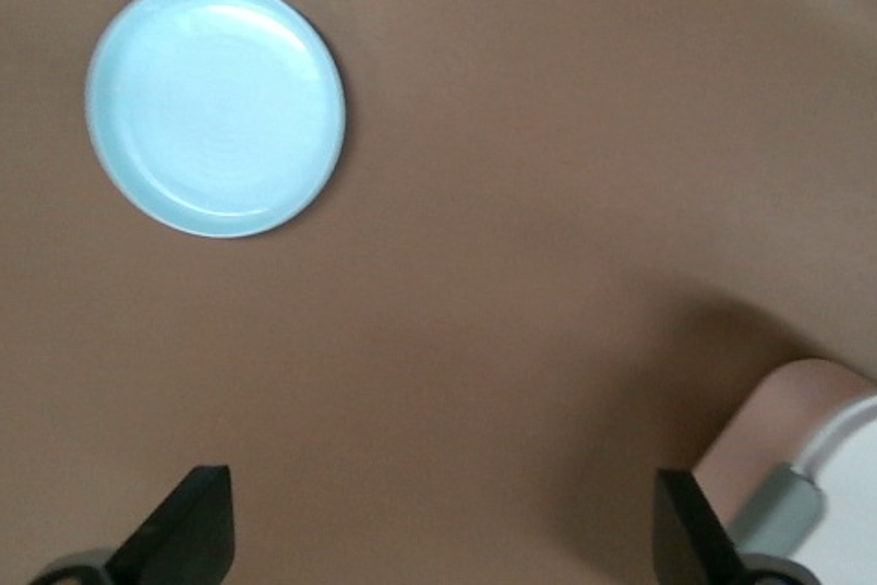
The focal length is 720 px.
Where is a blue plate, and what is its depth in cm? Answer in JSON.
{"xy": [216, 104], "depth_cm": 52.7}
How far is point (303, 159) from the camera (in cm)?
53.2
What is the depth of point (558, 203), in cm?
54.7
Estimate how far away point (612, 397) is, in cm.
57.4
